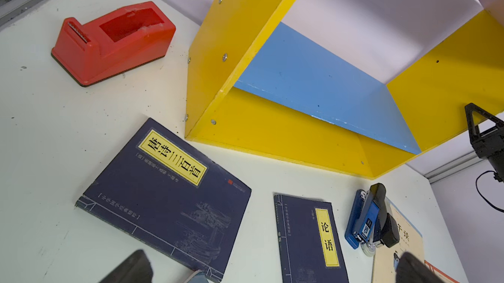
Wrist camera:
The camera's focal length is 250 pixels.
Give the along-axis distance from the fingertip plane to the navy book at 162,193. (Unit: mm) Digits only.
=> 194
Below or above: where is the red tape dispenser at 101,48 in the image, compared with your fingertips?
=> above
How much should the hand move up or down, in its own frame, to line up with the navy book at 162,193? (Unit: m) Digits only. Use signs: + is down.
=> 0.147
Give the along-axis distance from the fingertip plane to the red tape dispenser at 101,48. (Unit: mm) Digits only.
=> 278
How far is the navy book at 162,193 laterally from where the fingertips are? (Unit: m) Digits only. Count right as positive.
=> -0.146
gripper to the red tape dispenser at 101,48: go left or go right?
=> left
